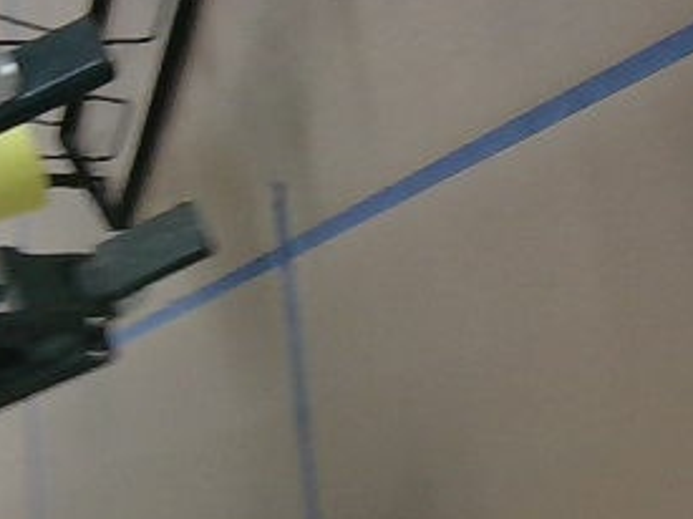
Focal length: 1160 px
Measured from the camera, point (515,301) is 46.7 centimetres away.
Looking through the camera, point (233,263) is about 66.9 centimetres away.
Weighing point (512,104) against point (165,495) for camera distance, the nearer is point (512,104).
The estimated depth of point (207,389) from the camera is 69.2 centimetres.
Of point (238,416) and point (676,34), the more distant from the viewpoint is point (238,416).
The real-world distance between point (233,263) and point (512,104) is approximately 24.8 centimetres.
